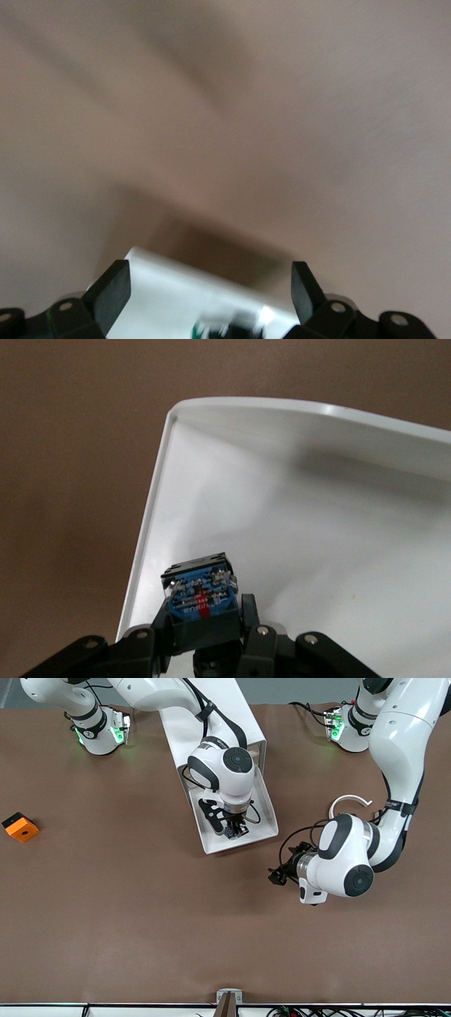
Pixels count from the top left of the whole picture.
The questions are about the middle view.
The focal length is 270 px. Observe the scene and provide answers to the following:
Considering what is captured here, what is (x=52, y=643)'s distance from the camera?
0.26 m

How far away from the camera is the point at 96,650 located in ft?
0.34

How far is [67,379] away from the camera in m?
0.24

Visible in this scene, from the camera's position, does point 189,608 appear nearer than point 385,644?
Yes

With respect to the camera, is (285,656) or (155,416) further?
(155,416)

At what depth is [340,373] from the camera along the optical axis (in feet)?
0.76

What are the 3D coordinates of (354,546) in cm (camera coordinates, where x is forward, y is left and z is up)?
(19.8, -9.3, -2.7)

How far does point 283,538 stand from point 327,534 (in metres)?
0.03

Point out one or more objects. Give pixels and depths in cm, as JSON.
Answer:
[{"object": "drawer floor", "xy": [316, 523], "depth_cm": 19.9}, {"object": "button", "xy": [199, 593], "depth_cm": 12.6}]

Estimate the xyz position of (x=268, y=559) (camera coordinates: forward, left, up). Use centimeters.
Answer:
(20.2, -3.1, -3.7)

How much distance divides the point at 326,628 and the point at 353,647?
2.4cm

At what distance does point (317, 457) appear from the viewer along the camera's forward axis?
0.20 metres

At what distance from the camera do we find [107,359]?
23.6cm

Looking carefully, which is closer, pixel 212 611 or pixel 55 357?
pixel 212 611

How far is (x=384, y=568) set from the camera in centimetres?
19.8

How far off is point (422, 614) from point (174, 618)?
185 mm

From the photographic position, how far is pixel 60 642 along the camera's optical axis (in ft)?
0.83

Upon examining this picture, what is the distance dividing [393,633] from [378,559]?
5.6 cm
